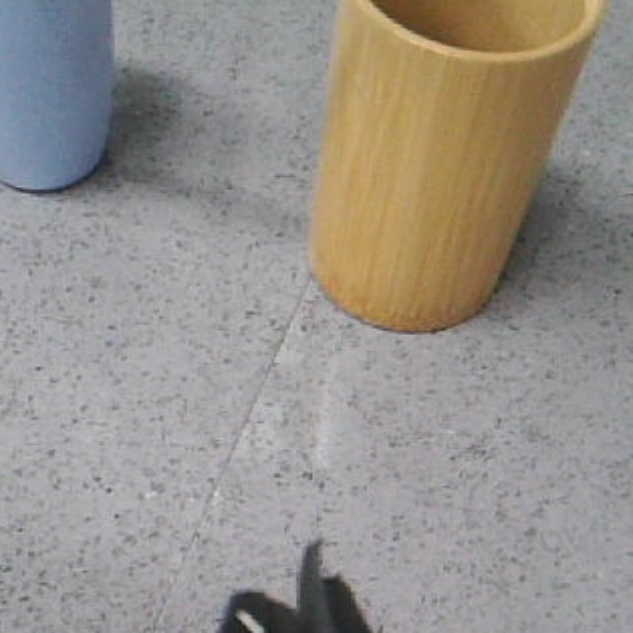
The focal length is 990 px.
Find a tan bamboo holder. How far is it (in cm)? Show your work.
Position in the image: (466, 31)
Opposite edges: (327, 113), (551, 140)
Size in the image = √((551 - 327)² + (140 - 113)²) = 226 px
Actual size ≈ 7.4 cm
Distance = focal length · actual size / size in the image = 990 · 7.4 / 226 = 32.4 cm
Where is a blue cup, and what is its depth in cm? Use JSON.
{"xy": [23, 53], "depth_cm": 35.3}
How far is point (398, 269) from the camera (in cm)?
36.4
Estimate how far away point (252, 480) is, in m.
0.355
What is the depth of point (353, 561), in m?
0.339
